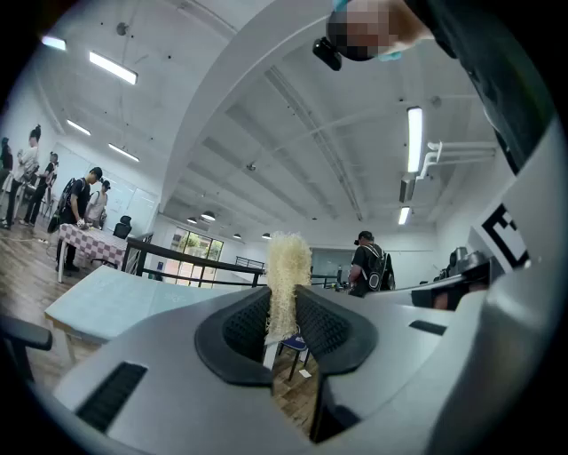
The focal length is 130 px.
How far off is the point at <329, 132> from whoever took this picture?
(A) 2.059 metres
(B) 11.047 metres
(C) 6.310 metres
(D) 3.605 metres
A
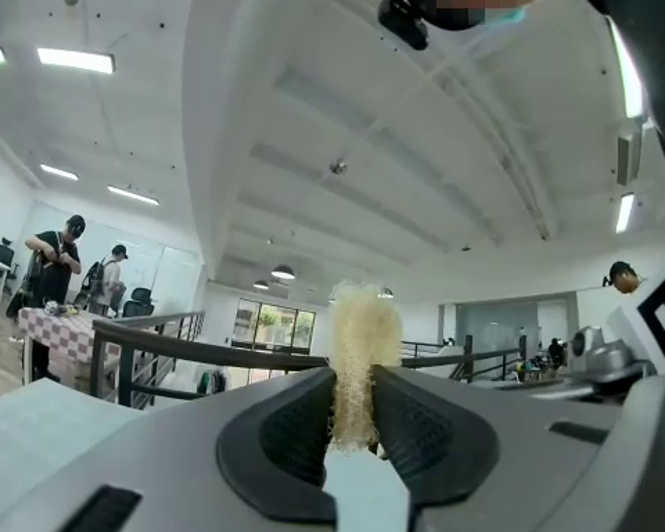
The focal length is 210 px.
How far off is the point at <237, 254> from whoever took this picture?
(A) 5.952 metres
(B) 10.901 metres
A
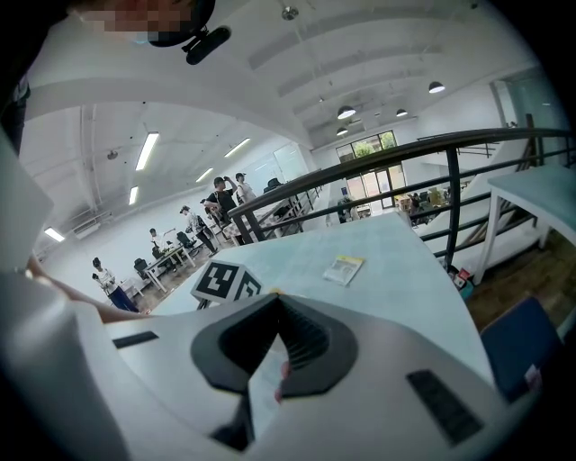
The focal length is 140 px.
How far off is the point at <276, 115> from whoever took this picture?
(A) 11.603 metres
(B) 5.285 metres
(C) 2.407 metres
C
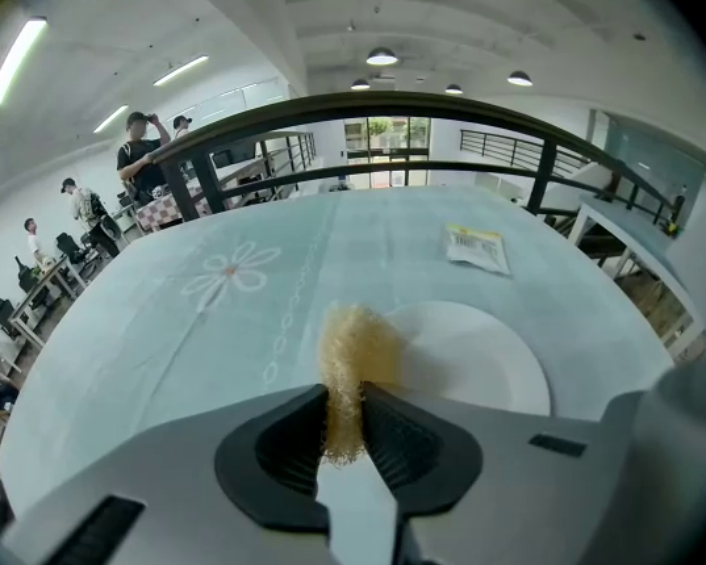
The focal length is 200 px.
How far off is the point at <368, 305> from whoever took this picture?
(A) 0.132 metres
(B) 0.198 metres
B
